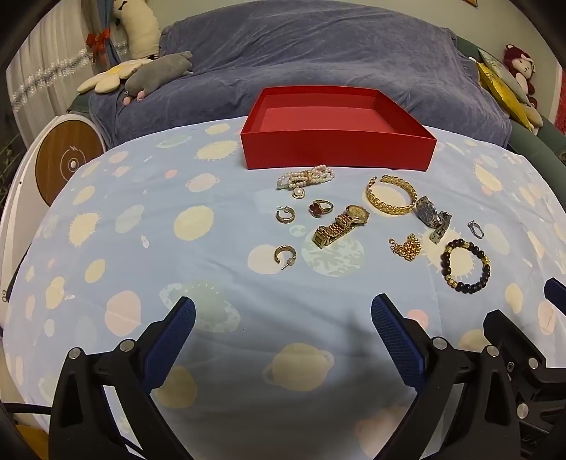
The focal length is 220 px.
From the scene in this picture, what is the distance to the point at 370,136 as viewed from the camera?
21.4 cm

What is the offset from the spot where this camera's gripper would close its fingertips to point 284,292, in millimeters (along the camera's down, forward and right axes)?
(5, 27, 1)

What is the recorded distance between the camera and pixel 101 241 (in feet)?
0.666

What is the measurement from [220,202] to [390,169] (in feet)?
0.691

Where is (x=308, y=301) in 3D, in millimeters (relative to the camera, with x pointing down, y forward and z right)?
(45, 152, 17)

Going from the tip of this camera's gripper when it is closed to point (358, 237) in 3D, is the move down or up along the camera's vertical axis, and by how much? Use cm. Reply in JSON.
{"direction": "up", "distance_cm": 3.5}

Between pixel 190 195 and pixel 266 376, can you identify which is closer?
pixel 266 376

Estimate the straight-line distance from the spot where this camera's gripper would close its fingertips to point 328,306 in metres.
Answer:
0.039

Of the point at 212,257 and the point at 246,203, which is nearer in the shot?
the point at 212,257

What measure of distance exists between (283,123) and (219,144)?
0.118m

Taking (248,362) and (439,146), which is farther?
(439,146)

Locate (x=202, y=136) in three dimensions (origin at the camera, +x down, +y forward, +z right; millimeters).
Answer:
(-179, 340, -146)

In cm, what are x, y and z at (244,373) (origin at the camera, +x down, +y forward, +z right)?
(8.8, 12.1, -2.6)

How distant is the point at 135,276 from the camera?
171 mm

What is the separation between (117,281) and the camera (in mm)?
167

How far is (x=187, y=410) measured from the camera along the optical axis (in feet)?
0.334

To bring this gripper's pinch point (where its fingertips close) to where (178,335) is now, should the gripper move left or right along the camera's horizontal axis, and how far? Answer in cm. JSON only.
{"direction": "left", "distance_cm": 5.1}

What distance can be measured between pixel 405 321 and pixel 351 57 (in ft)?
4.092

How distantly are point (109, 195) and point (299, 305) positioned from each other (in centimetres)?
33.1

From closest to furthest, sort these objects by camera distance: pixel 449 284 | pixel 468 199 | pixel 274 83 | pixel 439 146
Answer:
1. pixel 449 284
2. pixel 468 199
3. pixel 439 146
4. pixel 274 83

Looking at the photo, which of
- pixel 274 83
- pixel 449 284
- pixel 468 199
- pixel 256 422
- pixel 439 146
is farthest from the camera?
pixel 274 83

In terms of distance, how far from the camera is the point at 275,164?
0.252 m

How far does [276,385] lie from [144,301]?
12.8cm

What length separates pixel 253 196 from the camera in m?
0.227

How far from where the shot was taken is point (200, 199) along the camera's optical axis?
0.757 ft

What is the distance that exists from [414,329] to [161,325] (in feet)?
0.359

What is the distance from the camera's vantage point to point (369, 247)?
17.8 cm
